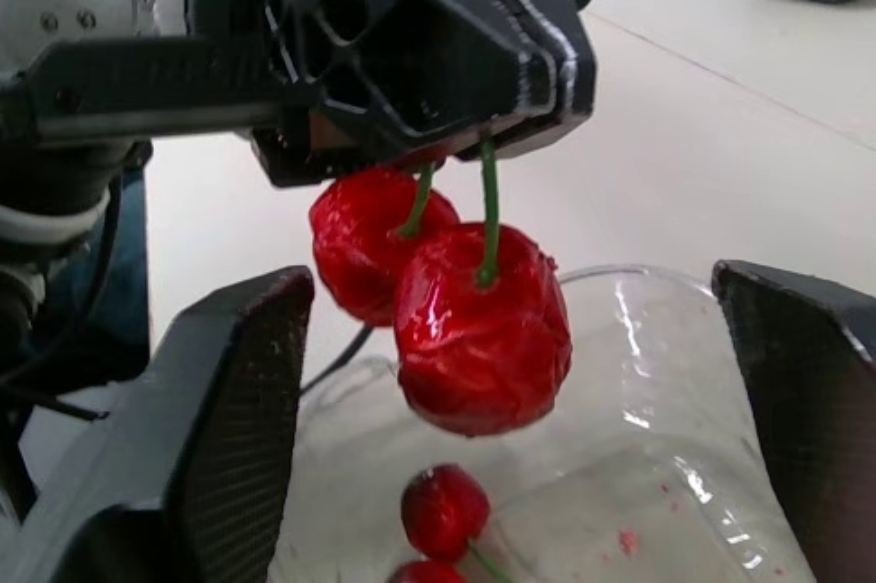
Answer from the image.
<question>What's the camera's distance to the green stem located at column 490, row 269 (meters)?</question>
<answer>about 0.104 m</answer>
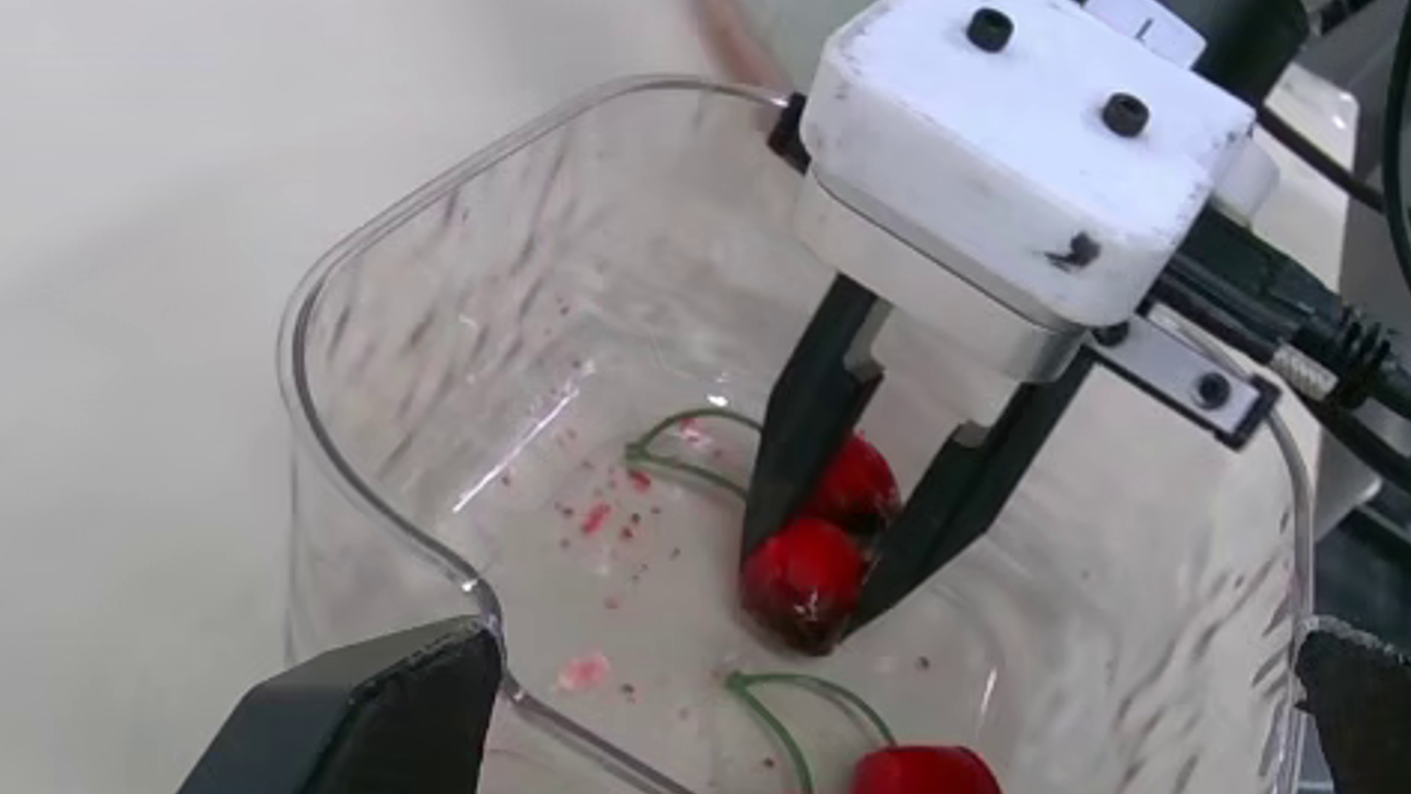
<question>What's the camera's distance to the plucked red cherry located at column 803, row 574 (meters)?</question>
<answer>about 0.234 m</answer>
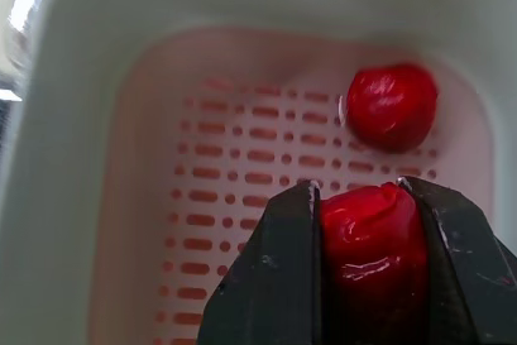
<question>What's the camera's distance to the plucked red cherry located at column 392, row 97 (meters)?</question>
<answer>about 0.170 m</answer>
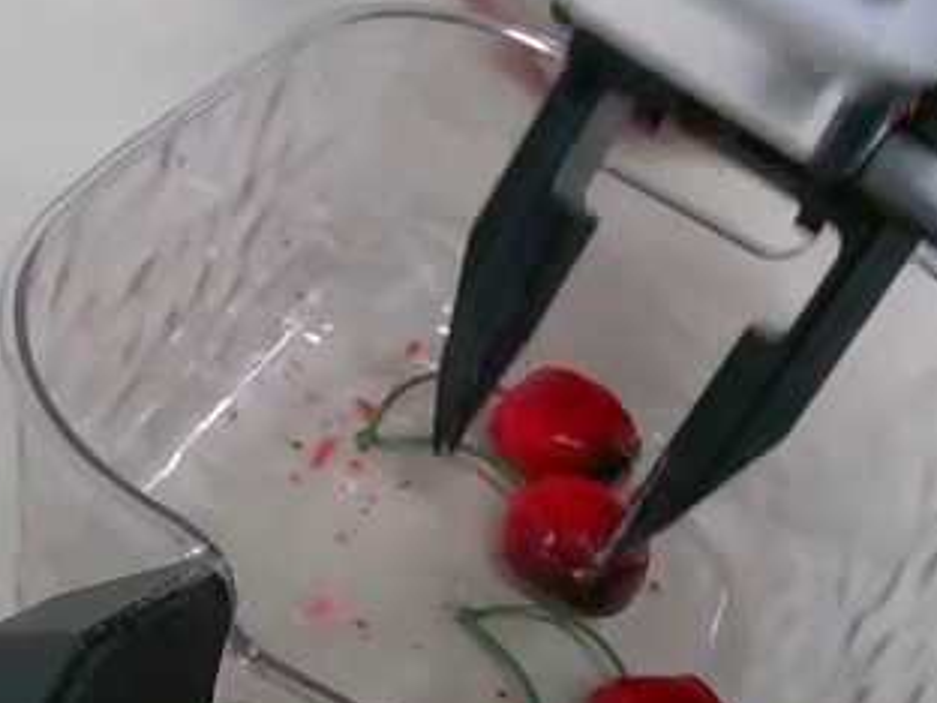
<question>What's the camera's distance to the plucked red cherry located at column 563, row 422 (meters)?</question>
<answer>about 0.260 m</answer>
